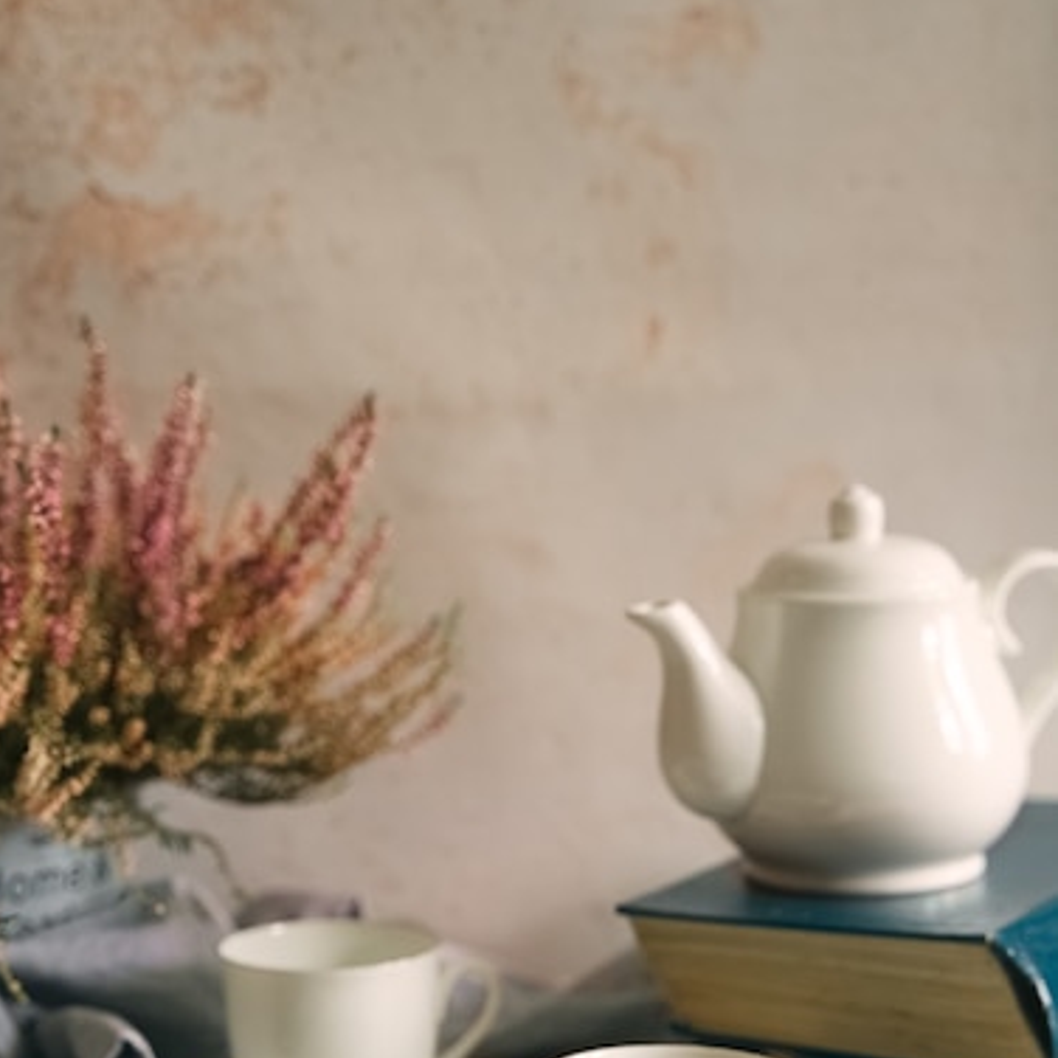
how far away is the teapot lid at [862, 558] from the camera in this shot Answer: 1.248 m
